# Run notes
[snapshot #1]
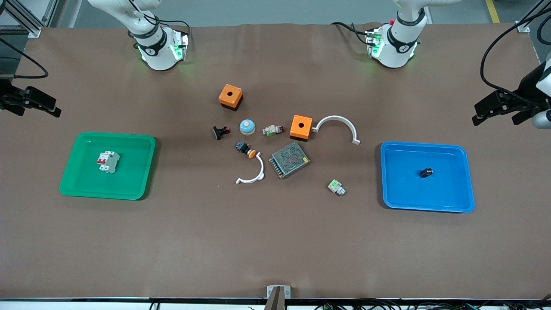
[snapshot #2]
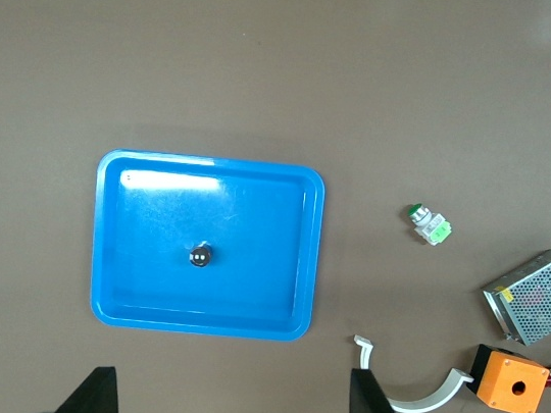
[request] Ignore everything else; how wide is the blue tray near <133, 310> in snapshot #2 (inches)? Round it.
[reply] 13
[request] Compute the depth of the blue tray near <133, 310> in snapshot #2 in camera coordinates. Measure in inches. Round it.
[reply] 24
